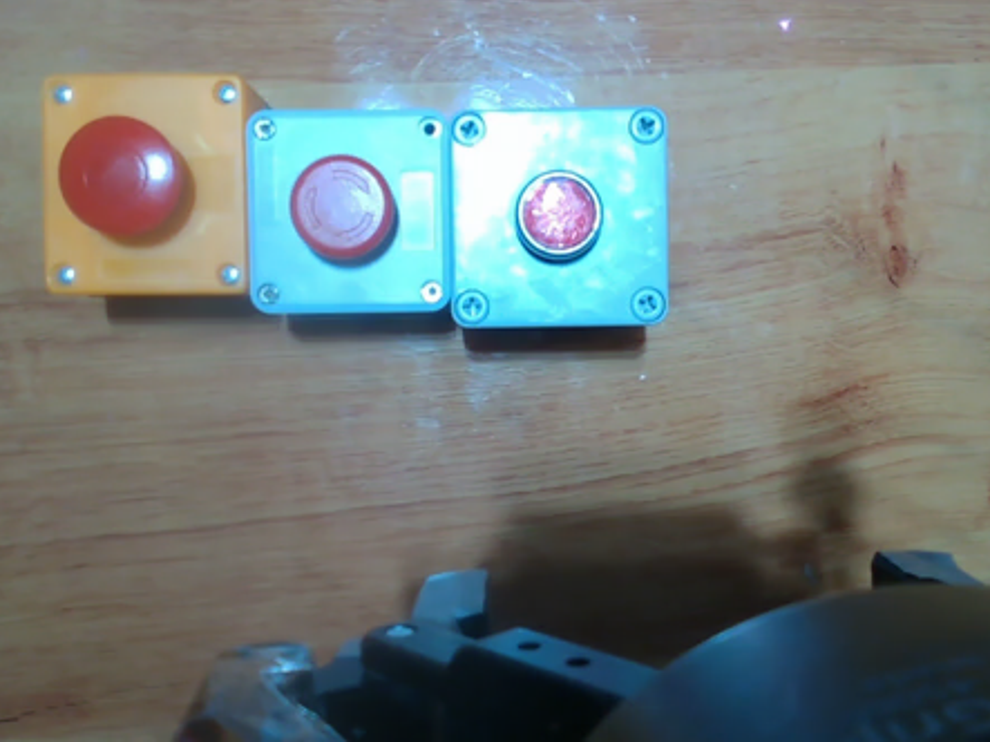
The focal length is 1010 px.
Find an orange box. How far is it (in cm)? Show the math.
Location: (157, 197)
Opposite edges: (154, 74), (154, 293)
Span in pixels = 293 − 74 = 219 px
Real span ≈ 7.8 cm
Distance from the camera = focal length × real span ÷ span in pixels = 1010 × 7.8 ÷ 219 = 36.0 cm
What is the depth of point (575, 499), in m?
0.430
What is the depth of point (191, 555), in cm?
43.1
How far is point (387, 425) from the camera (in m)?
0.429
